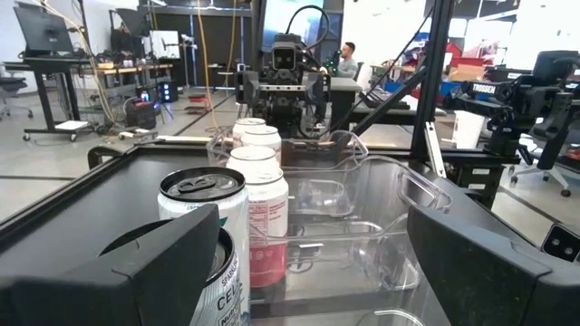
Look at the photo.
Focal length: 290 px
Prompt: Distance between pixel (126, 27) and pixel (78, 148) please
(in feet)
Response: 5.3 feet

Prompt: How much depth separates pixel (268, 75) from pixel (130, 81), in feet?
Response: 11.1 feet

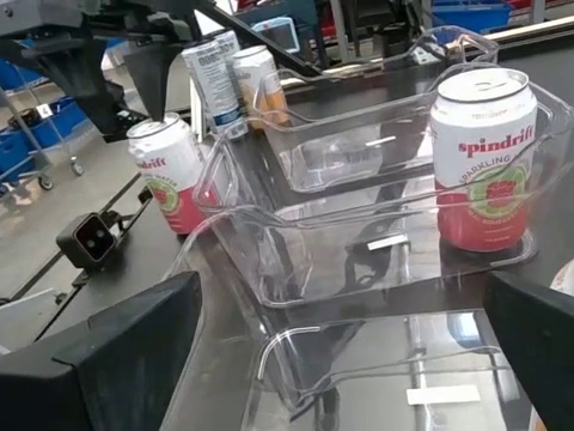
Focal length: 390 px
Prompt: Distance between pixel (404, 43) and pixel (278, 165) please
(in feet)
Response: 1.2 feet

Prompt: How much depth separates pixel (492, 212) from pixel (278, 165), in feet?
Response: 0.9 feet

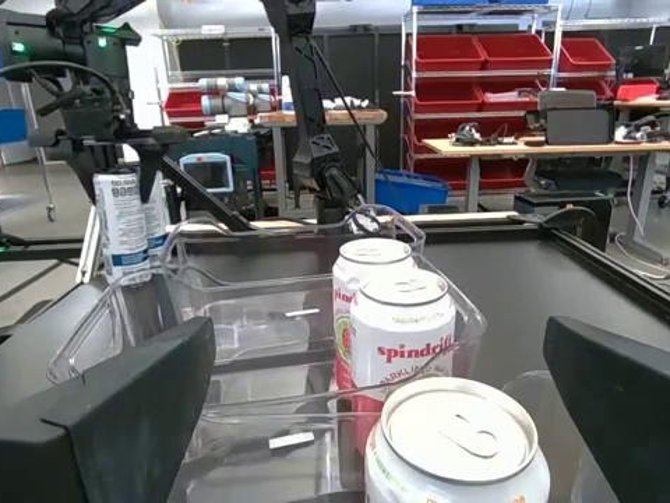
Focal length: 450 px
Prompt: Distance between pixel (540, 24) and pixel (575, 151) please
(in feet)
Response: 5.3 feet

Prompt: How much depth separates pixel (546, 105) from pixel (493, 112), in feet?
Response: 2.0 feet

